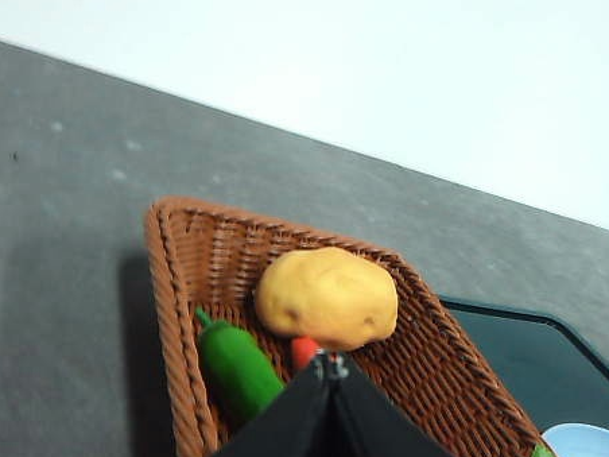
Laterally, the small green pepper at pixel x=244, y=379 lies away from the gripper tips by 0.043 meters left.
Laterally, the brown wicker basket at pixel x=210, y=251 lies away from the gripper tips by 0.078 meters left.
Laterally, the tan potato at pixel x=330, y=295 lies away from the gripper tips by 0.001 meters left.
